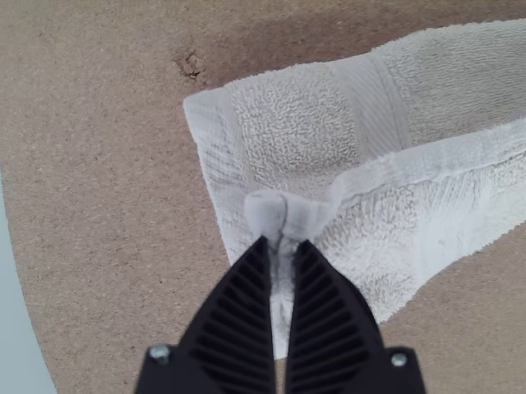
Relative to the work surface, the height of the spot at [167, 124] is 0.0 inches.
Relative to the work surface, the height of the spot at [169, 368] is 5.1 inches.
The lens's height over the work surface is 8.3 inches.
